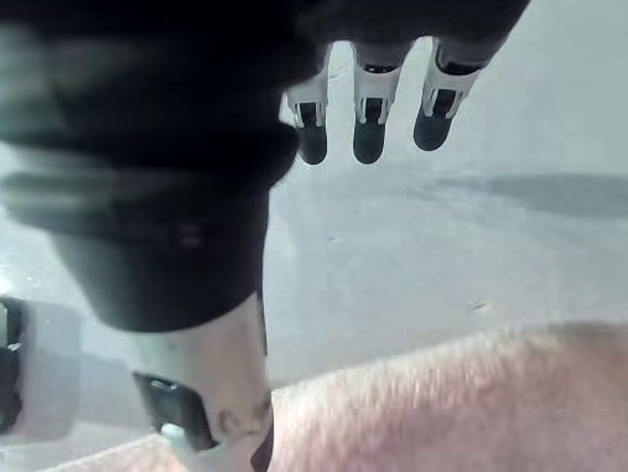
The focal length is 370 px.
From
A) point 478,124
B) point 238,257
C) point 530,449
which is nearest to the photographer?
point 238,257

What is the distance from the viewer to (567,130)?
18.5 centimetres

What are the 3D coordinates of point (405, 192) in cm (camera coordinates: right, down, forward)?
(4.5, -2.1, 18.2)

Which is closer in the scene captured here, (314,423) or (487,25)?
(487,25)

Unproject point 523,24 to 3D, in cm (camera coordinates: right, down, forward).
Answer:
(11.2, -11.3, 20.0)

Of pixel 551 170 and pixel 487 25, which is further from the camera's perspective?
pixel 551 170

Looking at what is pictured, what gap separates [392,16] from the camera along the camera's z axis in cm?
6.6

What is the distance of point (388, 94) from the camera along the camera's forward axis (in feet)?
0.45

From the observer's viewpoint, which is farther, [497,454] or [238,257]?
[497,454]

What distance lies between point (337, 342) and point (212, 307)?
11.9 cm

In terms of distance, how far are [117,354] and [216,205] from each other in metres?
0.15

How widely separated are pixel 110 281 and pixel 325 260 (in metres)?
0.13

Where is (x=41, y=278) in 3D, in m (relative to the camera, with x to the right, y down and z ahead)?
(-0.132, 0.021, 0.182)

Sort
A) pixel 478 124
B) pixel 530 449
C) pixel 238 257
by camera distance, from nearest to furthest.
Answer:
pixel 238 257 → pixel 530 449 → pixel 478 124

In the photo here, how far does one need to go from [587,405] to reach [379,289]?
0.10m

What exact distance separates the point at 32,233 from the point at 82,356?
0.223 ft

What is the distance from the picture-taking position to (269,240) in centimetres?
18.0

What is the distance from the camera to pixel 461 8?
68mm

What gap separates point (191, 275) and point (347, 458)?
0.14m

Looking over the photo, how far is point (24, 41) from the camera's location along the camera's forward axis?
0.04 meters

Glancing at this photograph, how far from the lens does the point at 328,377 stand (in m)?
0.16

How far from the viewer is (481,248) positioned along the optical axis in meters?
0.17

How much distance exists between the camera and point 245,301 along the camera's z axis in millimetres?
62
